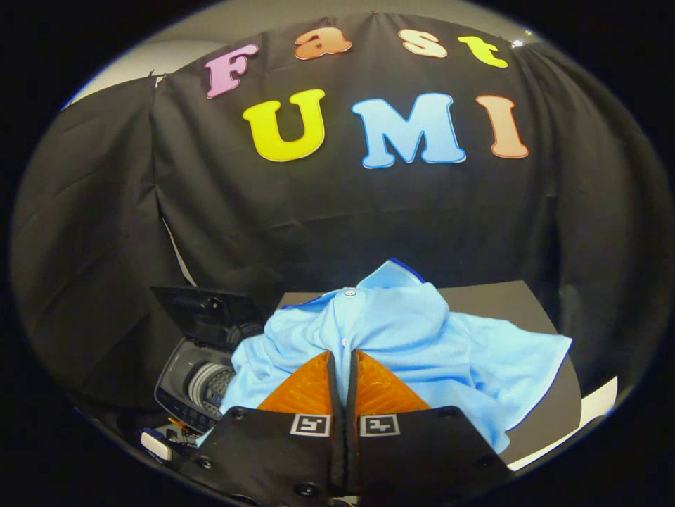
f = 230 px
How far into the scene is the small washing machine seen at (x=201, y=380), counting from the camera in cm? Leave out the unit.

50.9

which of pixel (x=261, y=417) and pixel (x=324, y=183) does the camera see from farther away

pixel (x=324, y=183)

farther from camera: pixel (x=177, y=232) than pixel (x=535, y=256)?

Yes.

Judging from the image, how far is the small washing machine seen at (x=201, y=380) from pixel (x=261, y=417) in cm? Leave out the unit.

70.2

